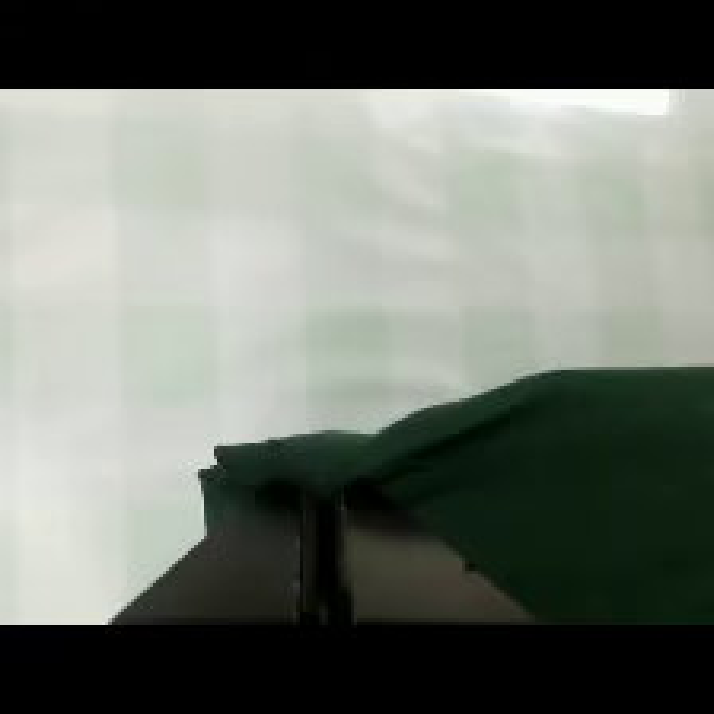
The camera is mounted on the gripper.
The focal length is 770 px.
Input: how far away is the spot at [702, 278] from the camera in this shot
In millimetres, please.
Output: 402 mm
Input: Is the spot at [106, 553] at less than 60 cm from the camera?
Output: yep
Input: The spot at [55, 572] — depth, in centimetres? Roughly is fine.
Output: 28 cm
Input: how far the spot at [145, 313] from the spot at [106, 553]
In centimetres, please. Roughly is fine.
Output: 9 cm
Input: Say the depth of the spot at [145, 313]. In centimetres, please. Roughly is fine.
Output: 31 cm
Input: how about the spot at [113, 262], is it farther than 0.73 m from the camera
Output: nope
